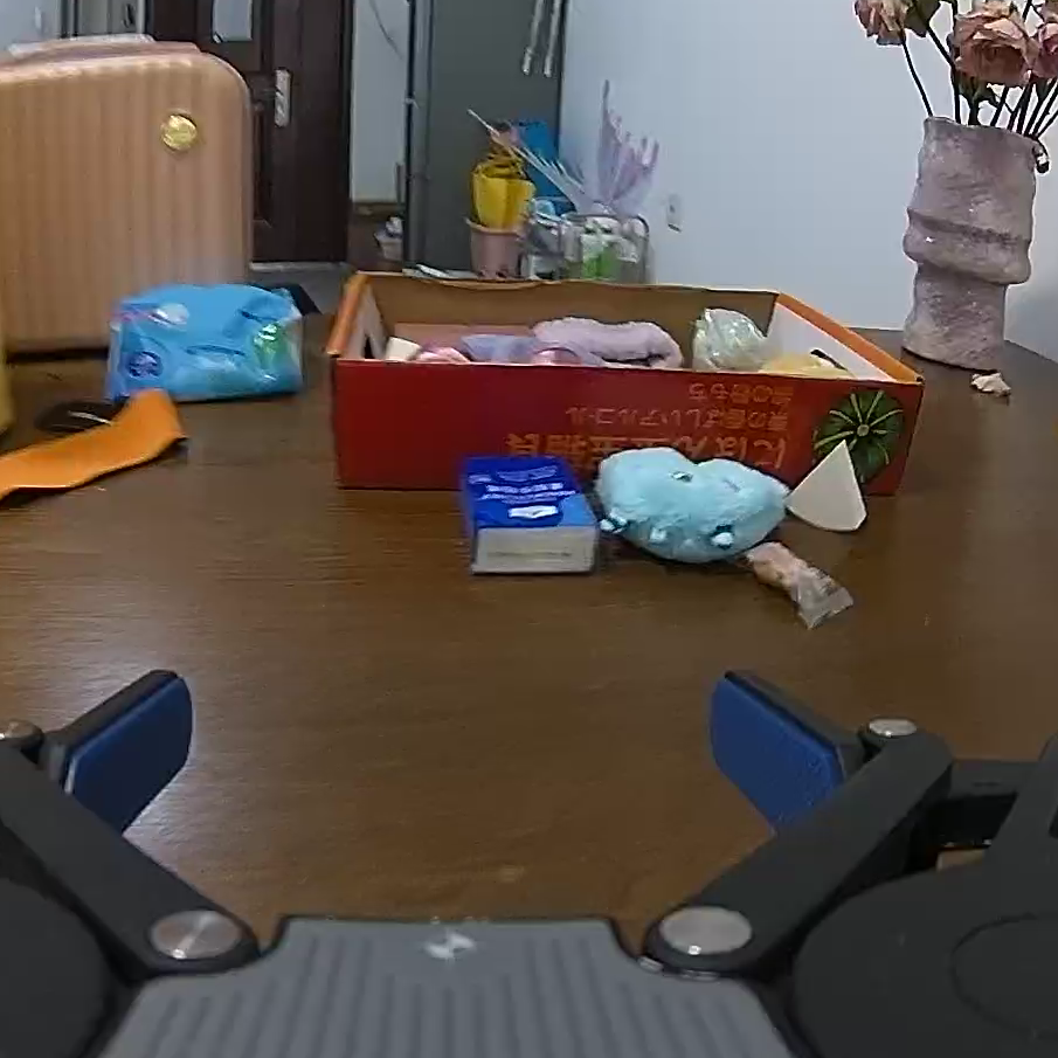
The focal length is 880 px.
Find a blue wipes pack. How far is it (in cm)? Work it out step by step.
Location: (208, 341)
Endpoints: (110, 345), (302, 341)
Apparent span = sqrt((302 - 110)**2 + (345 - 341)**2) = 192 px
Physical span ~ 12.9 cm
Distance = focal length * physical span / apparent span = 880 * 12.9 / 192 = 59.1 cm
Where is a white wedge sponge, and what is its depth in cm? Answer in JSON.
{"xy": [830, 493], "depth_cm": 42.2}
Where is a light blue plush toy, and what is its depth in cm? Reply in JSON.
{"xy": [687, 505], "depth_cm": 37.2}
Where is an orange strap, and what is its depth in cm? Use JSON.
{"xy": [15, 476], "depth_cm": 43.4}
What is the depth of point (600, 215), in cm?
227.7
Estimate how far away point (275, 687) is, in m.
0.296
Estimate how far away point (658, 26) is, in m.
2.037
